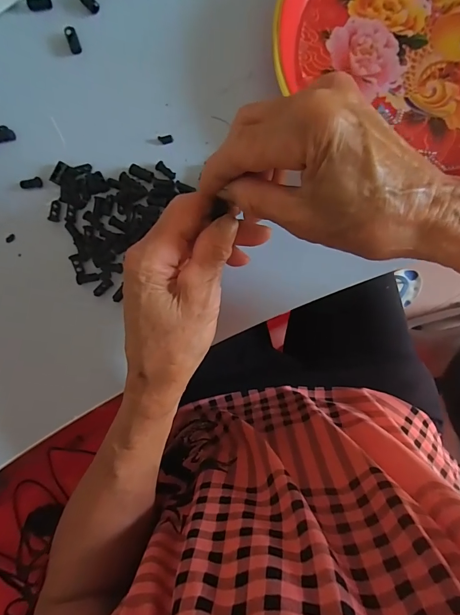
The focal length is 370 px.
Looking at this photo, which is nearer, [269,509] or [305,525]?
[305,525]

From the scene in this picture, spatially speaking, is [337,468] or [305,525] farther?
[337,468]

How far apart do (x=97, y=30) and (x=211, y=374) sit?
34.9 centimetres

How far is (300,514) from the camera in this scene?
0.777ft

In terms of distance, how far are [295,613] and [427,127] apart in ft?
1.04

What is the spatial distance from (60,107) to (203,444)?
0.33 metres

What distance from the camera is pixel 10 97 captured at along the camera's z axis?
0.30m

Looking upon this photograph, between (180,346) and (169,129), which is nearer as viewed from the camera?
(180,346)

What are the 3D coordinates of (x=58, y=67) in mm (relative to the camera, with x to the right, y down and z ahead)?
(-139, -194, 298)

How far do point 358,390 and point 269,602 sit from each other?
25.7 centimetres

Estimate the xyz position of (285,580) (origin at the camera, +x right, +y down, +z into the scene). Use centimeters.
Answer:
(2.9, 14.3, 19.5)

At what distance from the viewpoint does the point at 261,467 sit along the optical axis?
299 millimetres

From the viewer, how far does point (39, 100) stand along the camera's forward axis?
0.977 ft

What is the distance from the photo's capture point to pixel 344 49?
0.28 metres

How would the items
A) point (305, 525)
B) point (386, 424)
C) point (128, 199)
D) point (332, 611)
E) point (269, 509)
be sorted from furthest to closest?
point (386, 424)
point (128, 199)
point (269, 509)
point (305, 525)
point (332, 611)

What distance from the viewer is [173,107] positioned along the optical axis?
0.966 ft

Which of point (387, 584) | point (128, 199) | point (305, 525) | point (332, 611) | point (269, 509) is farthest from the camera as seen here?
point (128, 199)

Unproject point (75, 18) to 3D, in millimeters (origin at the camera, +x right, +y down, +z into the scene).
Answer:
(-125, -234, 298)

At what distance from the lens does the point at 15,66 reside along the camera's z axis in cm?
30.1

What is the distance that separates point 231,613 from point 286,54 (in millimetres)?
363

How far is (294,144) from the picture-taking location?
15.6cm

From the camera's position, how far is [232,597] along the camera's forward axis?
0.648 ft

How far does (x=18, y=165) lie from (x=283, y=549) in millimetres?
338
